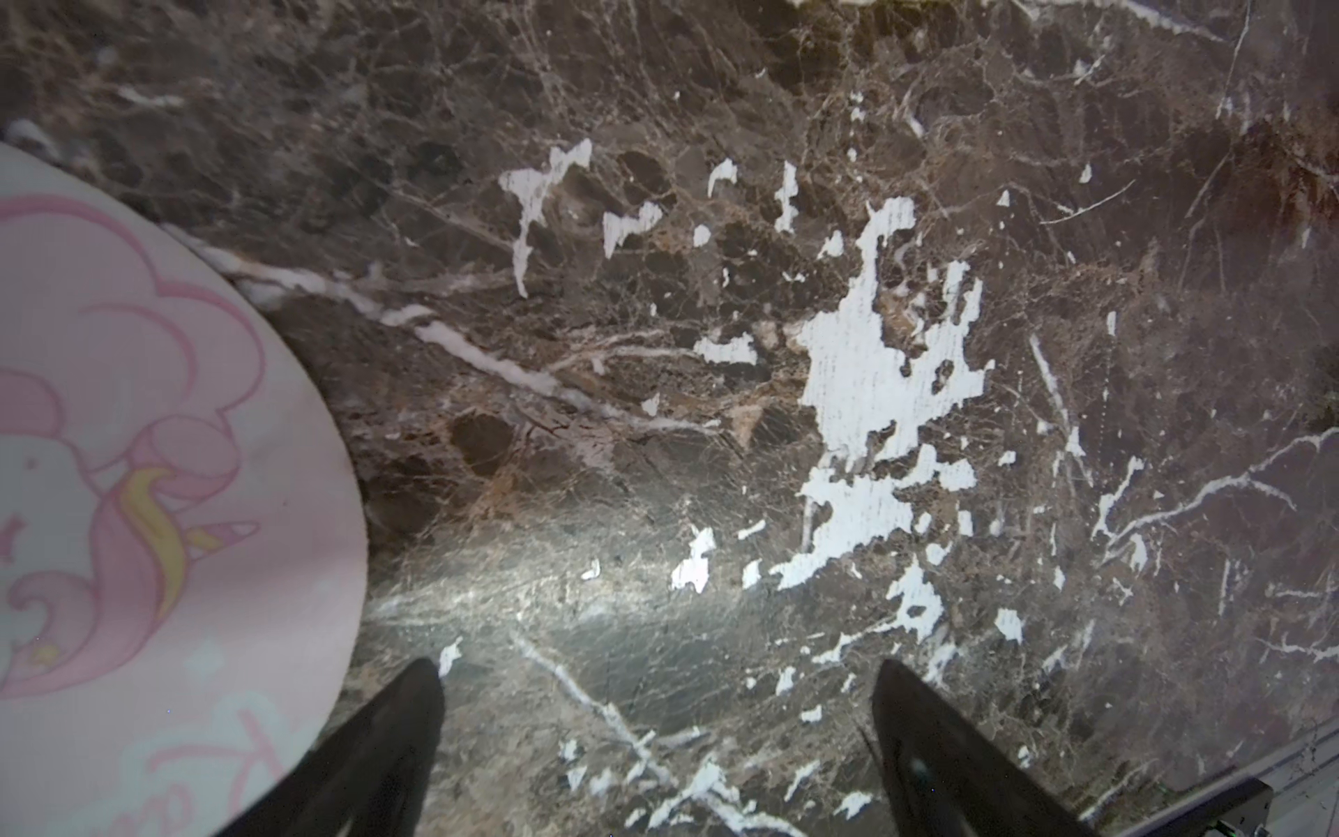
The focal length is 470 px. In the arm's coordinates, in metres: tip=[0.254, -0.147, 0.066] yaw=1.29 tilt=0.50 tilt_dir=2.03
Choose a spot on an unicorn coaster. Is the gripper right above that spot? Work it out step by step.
Unicorn coaster: pixel (144, 471)
Spot straight below the gripper: (588, 563)
Gap right in the image ~ -0.101 m
Gap up in the image ~ 0.039 m
Image right, in the arm's axes = (cos(yaw), sin(yaw)) = (cos(1.29), sin(1.29)) = (0.277, 0.961)
Image up, in the arm's axes = (-sin(yaw), cos(yaw)) = (-0.961, 0.277)
Move = gap right * image right + gap up * image up = -0.101 * (0.277, 0.961) + 0.039 * (-0.961, 0.277) = (-0.065, -0.086) m
Goal = tip + move = (0.254, -0.147) + (-0.065, -0.086) = (0.189, -0.233) m
Length of the move = sqrt((-0.065)**2 + (-0.086)**2) = 0.108 m
Lined up (within 0.02 m)? 0.108 >= 0.02, so no
